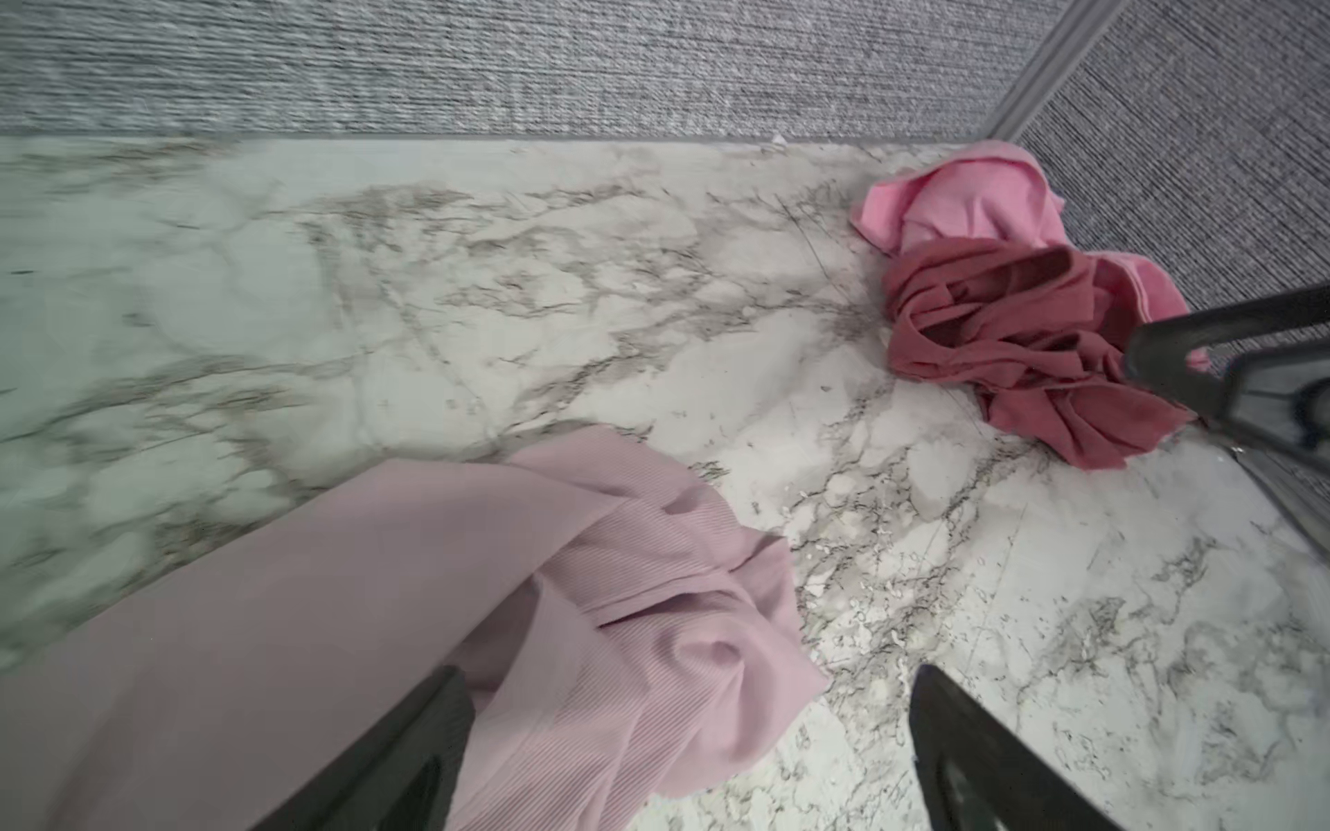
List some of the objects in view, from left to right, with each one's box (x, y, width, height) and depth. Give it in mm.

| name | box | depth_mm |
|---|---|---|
| light pink cloth | [851, 141, 337, 180] | 372 |
| bright pink cloth | [852, 141, 339, 328] | 366 |

